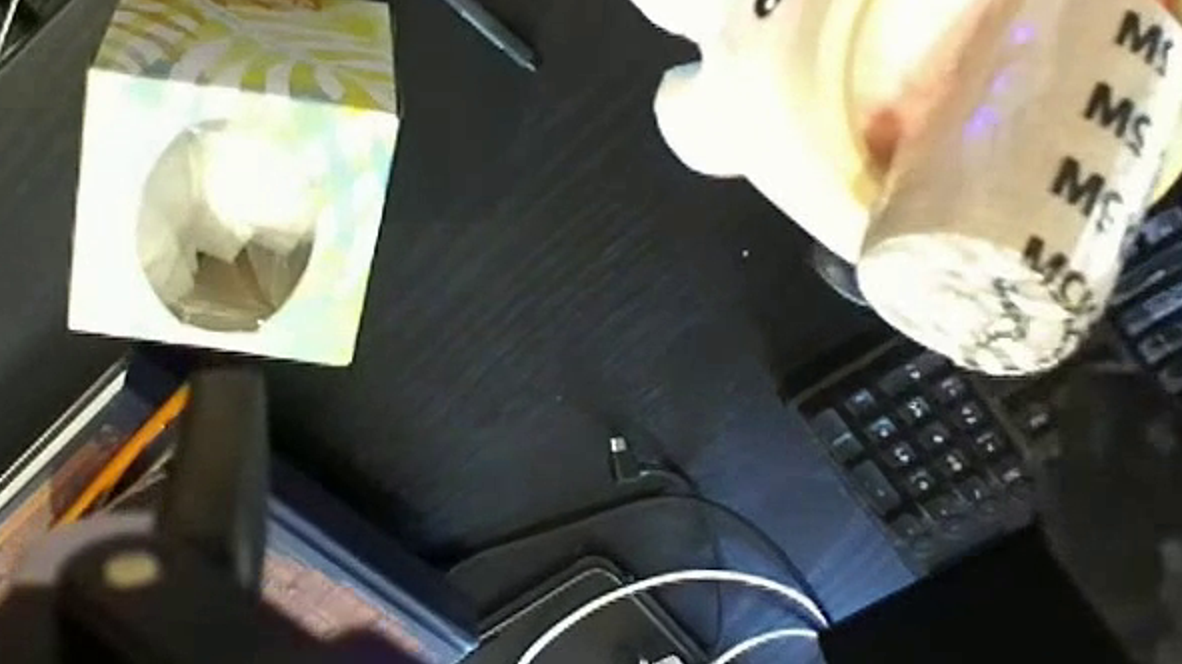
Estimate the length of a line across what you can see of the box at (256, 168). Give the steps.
Real span ≈ 11.3 cm
Edges: (82, 144), (385, 187)
Apparent span = √((385 − 82)² + (187 − 144)²) = 306 px
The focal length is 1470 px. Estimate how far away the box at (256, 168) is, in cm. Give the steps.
Distance from the camera = focal length × real span / apparent span = 1470 × 11.3 / 306 = 54.3 cm
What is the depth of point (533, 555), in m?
0.807
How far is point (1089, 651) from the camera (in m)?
0.708
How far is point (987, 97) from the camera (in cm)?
32.6
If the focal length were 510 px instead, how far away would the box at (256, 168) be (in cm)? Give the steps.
Distance from the camera = focal length × real span / apparent span = 510 × 11.3 / 306 = 18.8 cm
